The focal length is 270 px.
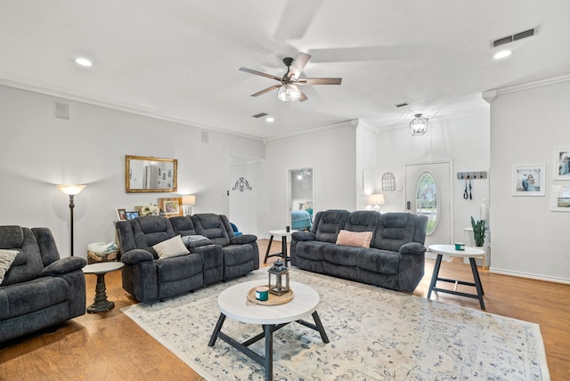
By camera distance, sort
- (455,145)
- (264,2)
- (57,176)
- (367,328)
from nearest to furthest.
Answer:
(264,2), (367,328), (57,176), (455,145)

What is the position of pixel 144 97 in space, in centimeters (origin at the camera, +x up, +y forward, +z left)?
(153, 452, 231)

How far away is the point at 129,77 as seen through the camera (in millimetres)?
3727

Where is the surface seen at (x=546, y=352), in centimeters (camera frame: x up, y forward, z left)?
(-136, 230, -219)

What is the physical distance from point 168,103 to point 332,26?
132 inches

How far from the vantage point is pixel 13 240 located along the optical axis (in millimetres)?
2877

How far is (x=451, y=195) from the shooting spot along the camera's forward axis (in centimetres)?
578

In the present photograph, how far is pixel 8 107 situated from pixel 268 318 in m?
4.75

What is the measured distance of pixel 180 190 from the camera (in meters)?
5.90

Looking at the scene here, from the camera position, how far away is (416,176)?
6.24 meters

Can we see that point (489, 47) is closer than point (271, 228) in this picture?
Yes

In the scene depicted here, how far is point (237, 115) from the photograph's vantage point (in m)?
5.55

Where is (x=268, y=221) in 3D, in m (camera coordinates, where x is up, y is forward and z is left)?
(-0.86, 7.70, 0.46)

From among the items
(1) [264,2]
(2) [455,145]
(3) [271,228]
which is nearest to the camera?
(1) [264,2]

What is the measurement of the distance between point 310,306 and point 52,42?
3.68 m

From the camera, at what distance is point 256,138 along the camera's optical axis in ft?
24.9

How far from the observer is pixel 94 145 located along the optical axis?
15.5 ft

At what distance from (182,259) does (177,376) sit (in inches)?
65.6

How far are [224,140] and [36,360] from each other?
17.4 ft

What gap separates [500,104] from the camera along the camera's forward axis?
14.4 feet

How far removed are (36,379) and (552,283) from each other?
19.6 feet

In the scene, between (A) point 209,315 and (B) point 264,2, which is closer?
(B) point 264,2

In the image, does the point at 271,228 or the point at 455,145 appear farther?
the point at 271,228
